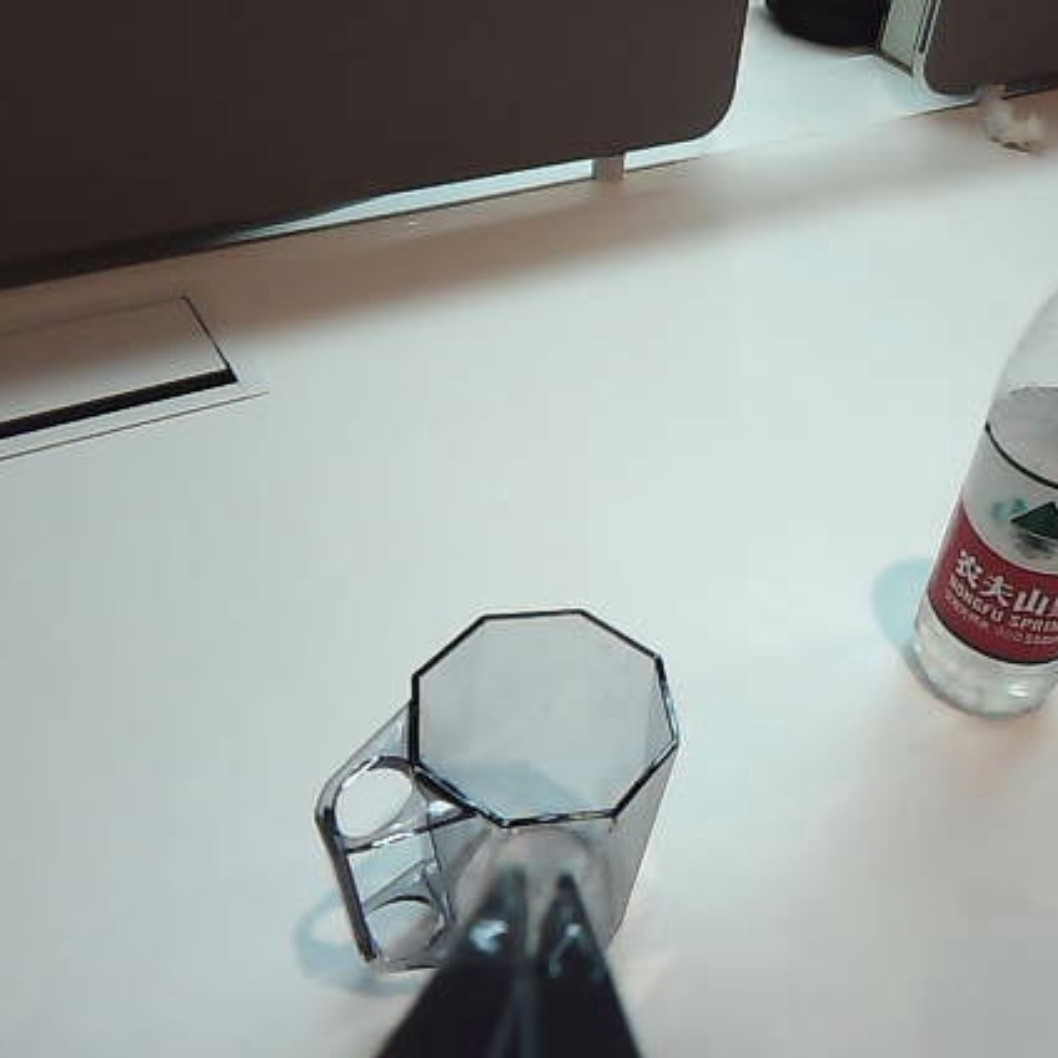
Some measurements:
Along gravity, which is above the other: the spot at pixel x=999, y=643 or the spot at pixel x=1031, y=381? The spot at pixel x=1031, y=381
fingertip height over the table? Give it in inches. 11.1 inches
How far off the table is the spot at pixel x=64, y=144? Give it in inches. 3.4 inches
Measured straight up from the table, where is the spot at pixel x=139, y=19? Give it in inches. 5.9 inches
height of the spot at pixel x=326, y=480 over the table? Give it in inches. 0.0 inches
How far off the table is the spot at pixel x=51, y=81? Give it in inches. 4.8 inches
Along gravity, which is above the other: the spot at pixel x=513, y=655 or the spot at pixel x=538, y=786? The spot at pixel x=513, y=655
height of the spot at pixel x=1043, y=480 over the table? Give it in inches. 5.1 inches
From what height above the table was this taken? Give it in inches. 14.7 inches
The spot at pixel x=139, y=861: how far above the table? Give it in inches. 0.0 inches
